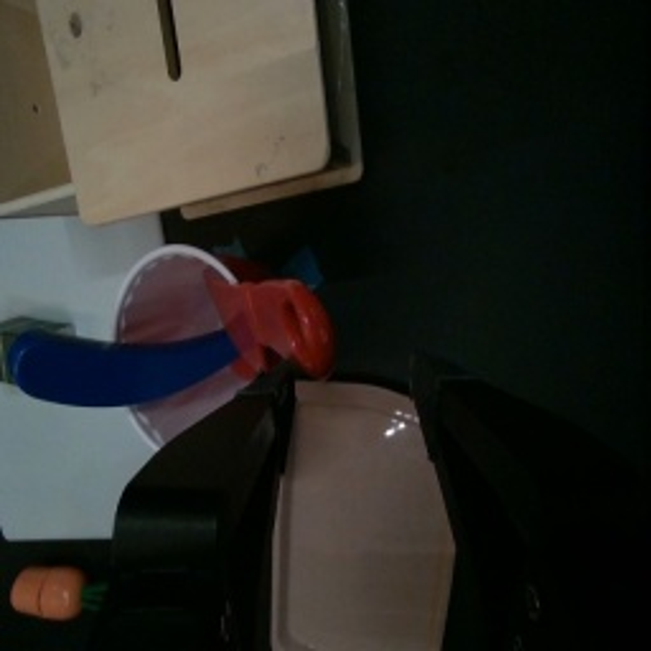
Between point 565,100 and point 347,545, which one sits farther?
point 347,545

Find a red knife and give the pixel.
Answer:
(280, 324)

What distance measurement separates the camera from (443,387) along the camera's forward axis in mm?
112

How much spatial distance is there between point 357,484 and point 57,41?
0.303m

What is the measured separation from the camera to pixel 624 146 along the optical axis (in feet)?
0.839

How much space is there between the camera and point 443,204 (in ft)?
0.937

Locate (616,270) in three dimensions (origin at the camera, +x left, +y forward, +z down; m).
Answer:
(-0.197, 0.269, -0.029)

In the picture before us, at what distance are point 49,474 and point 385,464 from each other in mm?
358

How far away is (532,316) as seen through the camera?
0.938 feet

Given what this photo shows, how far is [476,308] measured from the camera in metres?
0.293

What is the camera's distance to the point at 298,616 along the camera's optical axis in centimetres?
37.6

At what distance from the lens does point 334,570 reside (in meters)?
0.359

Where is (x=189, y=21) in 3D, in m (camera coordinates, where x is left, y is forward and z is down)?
(0.068, 0.192, -0.112)

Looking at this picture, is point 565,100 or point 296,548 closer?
point 565,100

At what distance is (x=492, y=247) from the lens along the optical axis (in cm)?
28.4

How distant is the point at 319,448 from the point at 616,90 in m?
0.286

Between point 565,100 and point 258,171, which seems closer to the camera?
point 258,171

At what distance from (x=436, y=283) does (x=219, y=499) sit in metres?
0.250
